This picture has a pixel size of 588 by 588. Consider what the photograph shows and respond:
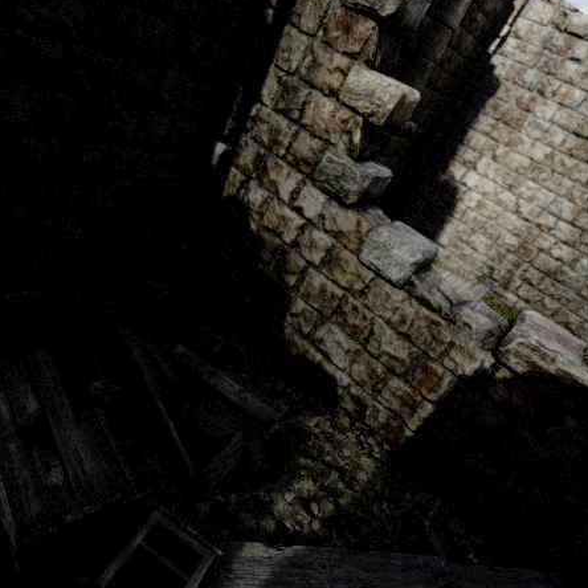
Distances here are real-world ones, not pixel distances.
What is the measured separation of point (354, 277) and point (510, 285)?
949 centimetres

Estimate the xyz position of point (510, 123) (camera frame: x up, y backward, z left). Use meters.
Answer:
(4.77, -12.13, -5.99)

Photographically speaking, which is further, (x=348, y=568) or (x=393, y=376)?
(x=393, y=376)

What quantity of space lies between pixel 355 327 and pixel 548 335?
2.07m

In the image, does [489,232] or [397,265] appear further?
[489,232]

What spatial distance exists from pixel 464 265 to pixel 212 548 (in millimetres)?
12359

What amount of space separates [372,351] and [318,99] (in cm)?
320

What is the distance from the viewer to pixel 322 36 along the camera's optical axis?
4.98 meters

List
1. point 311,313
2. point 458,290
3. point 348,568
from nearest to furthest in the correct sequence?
point 348,568
point 311,313
point 458,290

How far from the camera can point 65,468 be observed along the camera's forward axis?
11.1ft

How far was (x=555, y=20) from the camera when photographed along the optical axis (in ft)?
36.7

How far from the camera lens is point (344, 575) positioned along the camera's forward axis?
12.2 ft

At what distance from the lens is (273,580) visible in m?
3.44

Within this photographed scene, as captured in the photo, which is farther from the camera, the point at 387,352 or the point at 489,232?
the point at 489,232

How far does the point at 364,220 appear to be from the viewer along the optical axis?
517cm

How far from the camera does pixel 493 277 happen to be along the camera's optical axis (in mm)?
13244

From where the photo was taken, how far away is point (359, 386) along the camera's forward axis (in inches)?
224

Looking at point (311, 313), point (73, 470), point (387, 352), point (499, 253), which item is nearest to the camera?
point (73, 470)

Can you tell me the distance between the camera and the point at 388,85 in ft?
15.4

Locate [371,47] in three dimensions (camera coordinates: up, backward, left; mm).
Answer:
(2765, -4719, -852)

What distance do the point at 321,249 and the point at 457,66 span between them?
29.1 feet

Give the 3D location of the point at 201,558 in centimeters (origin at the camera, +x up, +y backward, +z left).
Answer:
(-194, -314, 69)

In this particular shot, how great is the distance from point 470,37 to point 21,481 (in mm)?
12788
